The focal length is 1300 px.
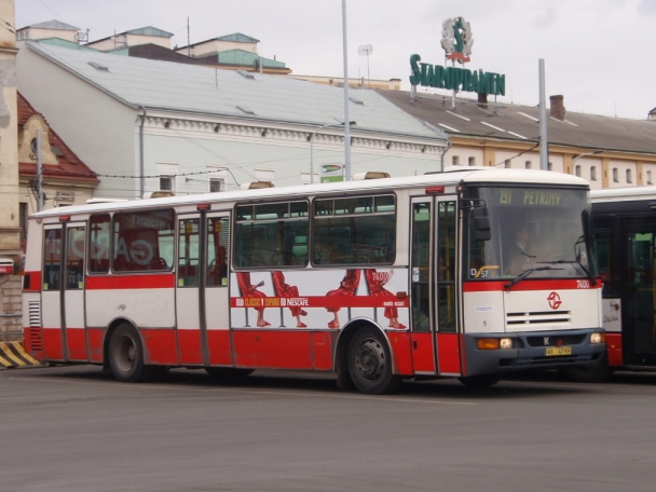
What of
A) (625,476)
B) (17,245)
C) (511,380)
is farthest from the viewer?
(17,245)

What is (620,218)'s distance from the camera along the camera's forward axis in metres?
19.6

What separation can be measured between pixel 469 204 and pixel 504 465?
666cm

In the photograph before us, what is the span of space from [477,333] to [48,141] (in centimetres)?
3942

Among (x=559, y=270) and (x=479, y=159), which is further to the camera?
(x=479, y=159)

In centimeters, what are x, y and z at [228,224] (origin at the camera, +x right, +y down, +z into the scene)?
(-153, -32, 1995)

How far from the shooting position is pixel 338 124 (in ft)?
190

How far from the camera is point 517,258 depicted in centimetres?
1668

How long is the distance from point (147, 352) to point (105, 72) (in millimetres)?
36041

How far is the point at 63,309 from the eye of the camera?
22.9 metres

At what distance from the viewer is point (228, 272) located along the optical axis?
1984 centimetres

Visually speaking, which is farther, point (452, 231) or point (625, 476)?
point (452, 231)

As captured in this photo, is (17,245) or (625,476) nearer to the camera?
(625,476)

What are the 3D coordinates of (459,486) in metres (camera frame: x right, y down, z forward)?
(0.94, 1.72, 9.31)

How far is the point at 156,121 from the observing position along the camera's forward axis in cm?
5296

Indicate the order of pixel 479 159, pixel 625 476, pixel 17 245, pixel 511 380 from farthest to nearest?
1. pixel 479 159
2. pixel 17 245
3. pixel 511 380
4. pixel 625 476

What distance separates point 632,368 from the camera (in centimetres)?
1920

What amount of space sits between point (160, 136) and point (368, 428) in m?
40.9

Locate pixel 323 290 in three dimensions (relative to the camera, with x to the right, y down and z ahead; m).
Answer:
(-0.07, 0.63, 18.29)

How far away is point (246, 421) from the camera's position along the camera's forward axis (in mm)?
14601

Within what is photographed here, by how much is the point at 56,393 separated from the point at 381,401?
586 cm

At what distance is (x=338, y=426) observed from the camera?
44.9ft

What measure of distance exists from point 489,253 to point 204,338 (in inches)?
221
